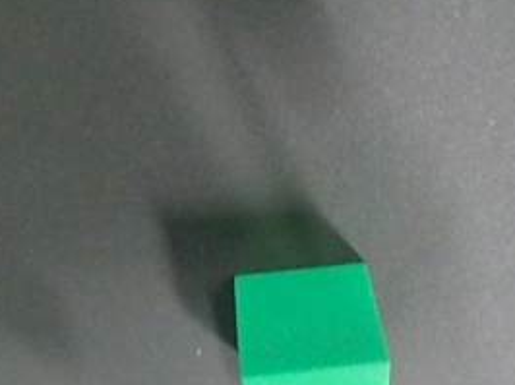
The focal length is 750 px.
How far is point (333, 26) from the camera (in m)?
0.15
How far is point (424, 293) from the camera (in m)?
0.21
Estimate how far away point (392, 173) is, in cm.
17.9
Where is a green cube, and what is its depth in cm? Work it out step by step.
Location: (312, 349)
Opposite edges: (241, 370), (387, 351)
Apparent size = √((387 − 241)² + (370 − 351)²) = 147 px
True size ≈ 3.4 cm
Distance from the camera = focal length × true size / apparent size = 750 × 3.4 / 147 = 17.3 cm
